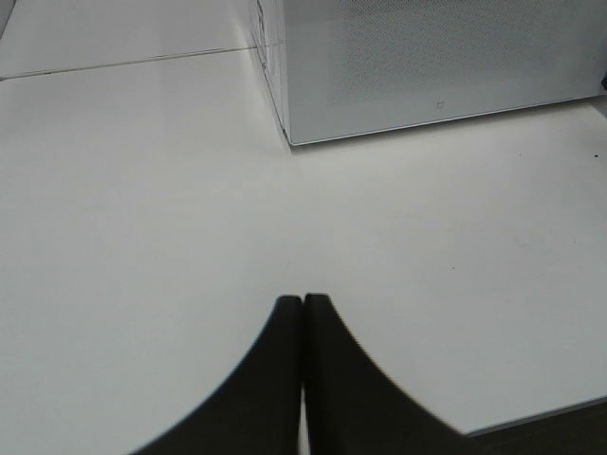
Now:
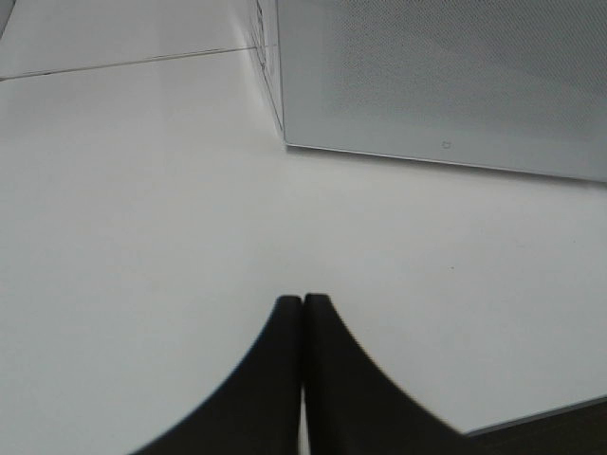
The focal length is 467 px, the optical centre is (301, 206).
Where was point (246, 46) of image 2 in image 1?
[246, 46]
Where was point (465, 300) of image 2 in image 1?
[466, 301]
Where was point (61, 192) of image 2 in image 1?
[61, 192]
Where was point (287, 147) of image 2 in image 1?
[290, 147]
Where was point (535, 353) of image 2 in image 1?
[536, 353]
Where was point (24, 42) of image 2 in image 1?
[24, 41]
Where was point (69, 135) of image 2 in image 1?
[70, 134]
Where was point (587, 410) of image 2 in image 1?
[588, 411]
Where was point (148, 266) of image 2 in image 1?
[149, 266]
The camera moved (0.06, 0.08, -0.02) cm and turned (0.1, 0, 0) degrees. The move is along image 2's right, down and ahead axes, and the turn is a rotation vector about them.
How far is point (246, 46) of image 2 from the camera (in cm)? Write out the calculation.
Match in image 1: (246, 46)
Lens distortion: small
With the camera's turn undone = (246, 46) rotated by (-0.1, 0, 0) degrees = (246, 47)
Disparity in y = 47 - 46 = 1 px, too small to triangulate
Depth ≈ 71.4 cm
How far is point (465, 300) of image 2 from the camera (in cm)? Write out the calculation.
Match in image 1: (466, 301)
Lens distortion: small
With the camera's turn undone = (466, 301) rotated by (-0.1, 0, 0) degrees = (466, 302)
Disparity in y = 302 - 300 = 2 px, too small to triangulate
Depth ≈ 40.4 cm
